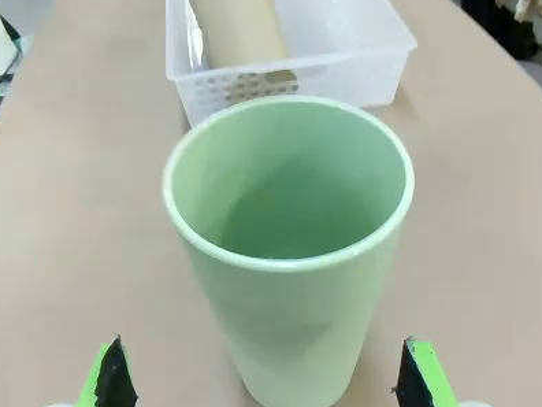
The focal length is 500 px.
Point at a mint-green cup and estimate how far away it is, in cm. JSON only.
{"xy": [289, 189], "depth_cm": 22.5}
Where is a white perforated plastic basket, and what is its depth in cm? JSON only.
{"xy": [331, 3], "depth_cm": 60.5}
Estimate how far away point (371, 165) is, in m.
0.195
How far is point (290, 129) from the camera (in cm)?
20.6
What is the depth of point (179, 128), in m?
0.449
